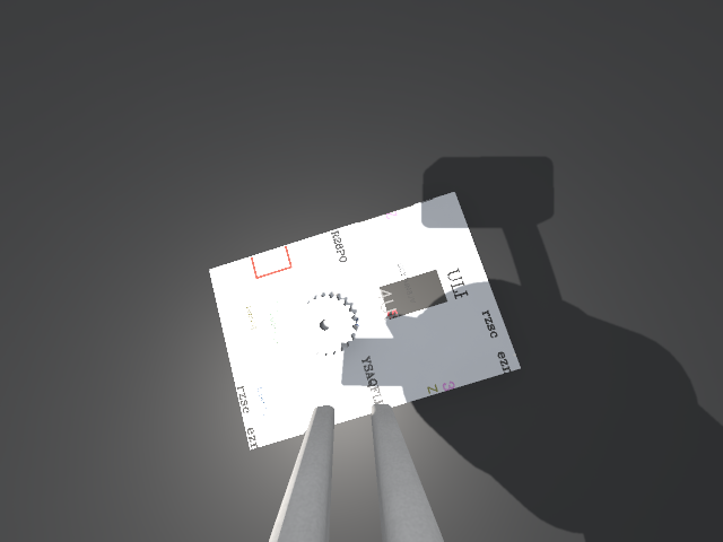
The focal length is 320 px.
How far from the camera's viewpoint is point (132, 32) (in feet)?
1.000

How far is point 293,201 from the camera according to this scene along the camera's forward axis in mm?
268

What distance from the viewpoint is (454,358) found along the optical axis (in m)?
0.230

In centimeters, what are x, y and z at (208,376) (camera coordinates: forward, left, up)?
(25.2, 11.9, -8.2)

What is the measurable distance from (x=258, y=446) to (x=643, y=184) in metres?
0.348

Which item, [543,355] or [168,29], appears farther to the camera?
[168,29]

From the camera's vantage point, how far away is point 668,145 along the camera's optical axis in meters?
0.252

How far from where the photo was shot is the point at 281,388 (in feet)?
0.773

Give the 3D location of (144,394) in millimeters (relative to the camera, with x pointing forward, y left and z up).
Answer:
(254, 170, -97)

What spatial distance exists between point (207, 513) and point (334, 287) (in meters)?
0.189

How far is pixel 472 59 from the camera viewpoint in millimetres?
275

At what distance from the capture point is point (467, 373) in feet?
0.747

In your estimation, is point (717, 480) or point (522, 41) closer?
point (717, 480)

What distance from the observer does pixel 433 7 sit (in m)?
0.285

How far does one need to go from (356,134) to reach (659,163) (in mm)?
237

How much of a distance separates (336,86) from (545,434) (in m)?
0.318

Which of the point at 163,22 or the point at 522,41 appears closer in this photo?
the point at 522,41
